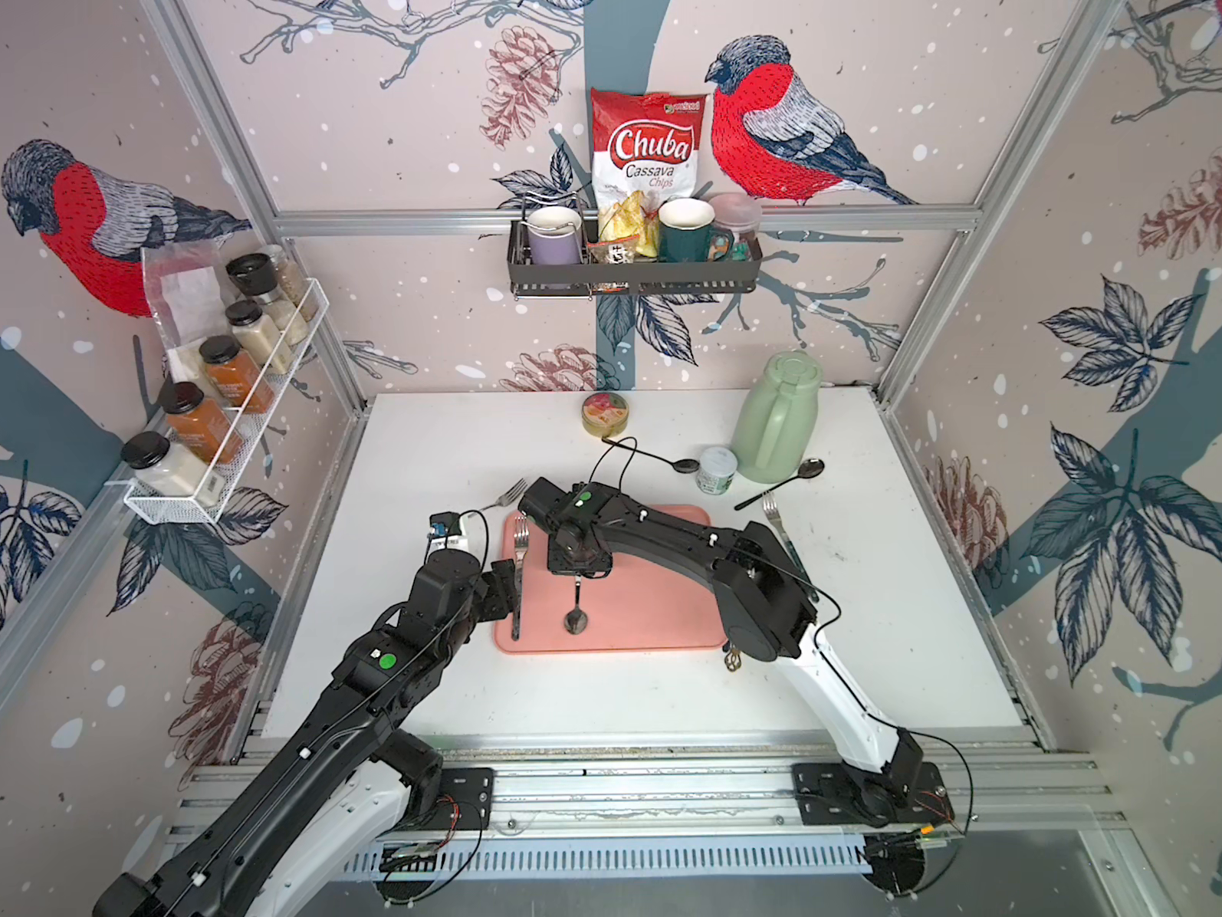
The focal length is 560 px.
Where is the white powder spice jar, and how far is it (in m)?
(163, 469), 0.612 m
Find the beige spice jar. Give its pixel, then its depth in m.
(257, 337), 0.774 m
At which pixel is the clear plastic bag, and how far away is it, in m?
(190, 313), 0.720 m
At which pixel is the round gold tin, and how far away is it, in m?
(604, 415), 1.158 m
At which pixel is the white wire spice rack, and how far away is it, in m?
(187, 484), 0.634 m
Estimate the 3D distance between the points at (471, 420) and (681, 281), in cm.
55.3
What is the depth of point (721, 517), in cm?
103.0
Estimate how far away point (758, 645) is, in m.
0.590
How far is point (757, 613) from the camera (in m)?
0.573
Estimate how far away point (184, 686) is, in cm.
76.2
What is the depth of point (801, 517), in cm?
103.6
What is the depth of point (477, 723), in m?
0.830
